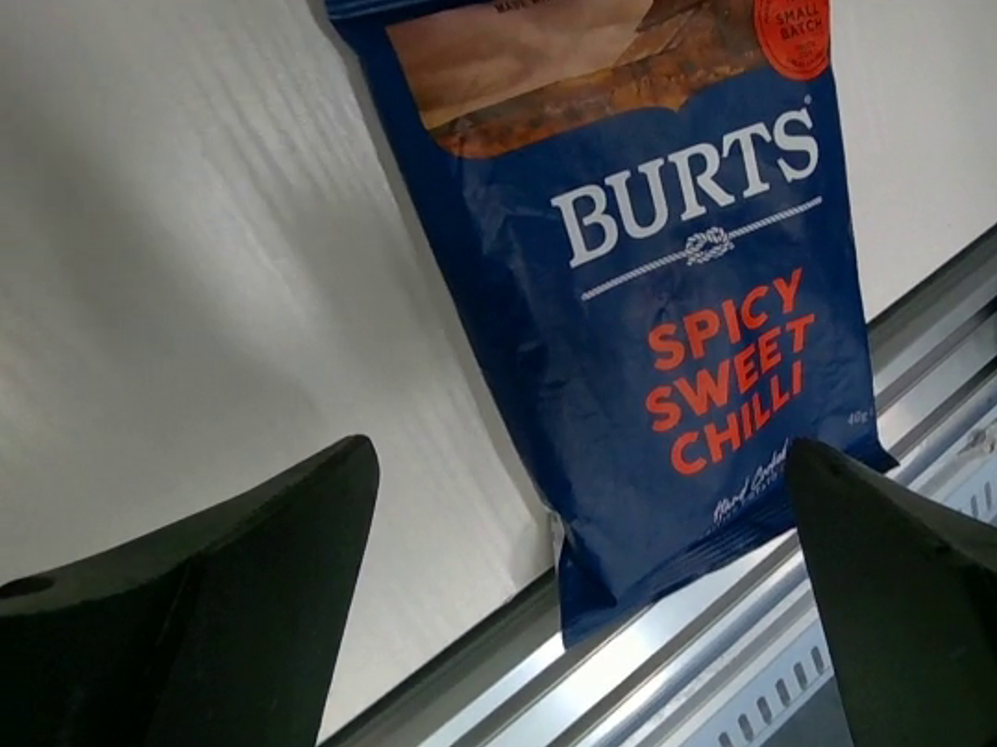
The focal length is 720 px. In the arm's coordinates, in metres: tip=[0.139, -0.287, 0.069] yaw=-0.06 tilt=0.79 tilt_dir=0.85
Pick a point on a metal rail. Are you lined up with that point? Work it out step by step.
Metal rail: at (777, 657)
Going straight down, the gripper lands at: (491, 396)
Gap right in the image ≈ 0.130 m
Gap up in the image ≈ -0.139 m
Image right, in the arm's axes = (cos(yaw), sin(yaw)) = (cos(-0.06), sin(-0.06)) = (0.998, -0.060)
Image up, in the arm's axes = (-sin(yaw), cos(yaw)) = (0.060, 0.998)
Move = gap right * image right + gap up * image up = 0.130 * (0.998, -0.060) + (-0.139) * (0.060, 0.998) = (0.121, -0.147) m
New position = tip + move = (0.139, -0.287) + (0.121, -0.147) = (0.260, -0.434) m
Distance to move = sqrt(0.121^2 + (-0.147)^2) = 0.190 m
Lined up (within 0.02 m)? 0.190 >= 0.02, so no
